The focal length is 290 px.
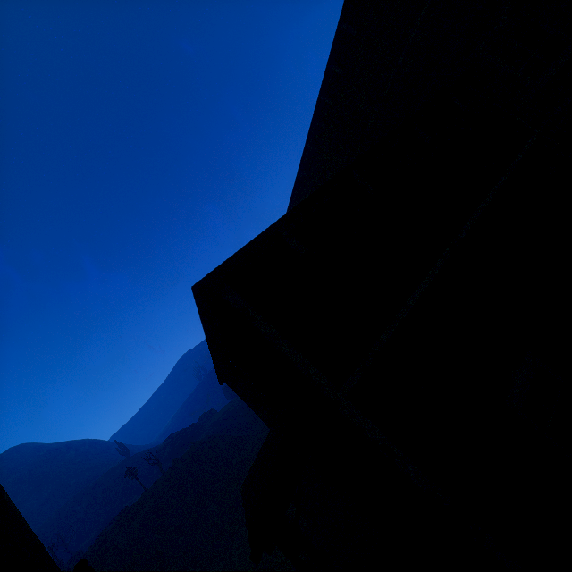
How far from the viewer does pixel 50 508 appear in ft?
160

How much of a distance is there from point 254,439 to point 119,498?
28706 mm

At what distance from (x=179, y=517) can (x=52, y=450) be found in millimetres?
62621

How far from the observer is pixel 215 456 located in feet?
100

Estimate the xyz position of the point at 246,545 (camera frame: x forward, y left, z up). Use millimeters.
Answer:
(17141, 2384, -15560)

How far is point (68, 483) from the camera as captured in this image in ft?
170

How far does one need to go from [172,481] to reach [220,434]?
358 inches

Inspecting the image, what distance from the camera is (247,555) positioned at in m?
15.9

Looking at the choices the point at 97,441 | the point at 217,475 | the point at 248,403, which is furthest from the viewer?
the point at 97,441

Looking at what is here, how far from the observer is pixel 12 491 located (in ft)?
170

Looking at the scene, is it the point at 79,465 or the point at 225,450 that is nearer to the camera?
the point at 225,450

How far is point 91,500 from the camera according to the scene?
4344 centimetres

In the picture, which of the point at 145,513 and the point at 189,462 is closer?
the point at 145,513

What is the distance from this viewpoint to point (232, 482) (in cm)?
2534

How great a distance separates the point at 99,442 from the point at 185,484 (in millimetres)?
61079

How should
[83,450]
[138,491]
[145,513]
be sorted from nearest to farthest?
[145,513], [138,491], [83,450]

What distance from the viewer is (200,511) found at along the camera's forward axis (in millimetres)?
23234

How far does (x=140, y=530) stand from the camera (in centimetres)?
2188

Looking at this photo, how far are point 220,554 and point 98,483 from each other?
3936 cm

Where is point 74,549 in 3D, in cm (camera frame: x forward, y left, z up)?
(3909, 2889, -3598)

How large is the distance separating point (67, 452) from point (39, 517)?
1717 centimetres

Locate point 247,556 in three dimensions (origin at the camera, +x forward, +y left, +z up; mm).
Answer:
(15828, 2152, -14963)

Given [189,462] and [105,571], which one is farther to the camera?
[189,462]
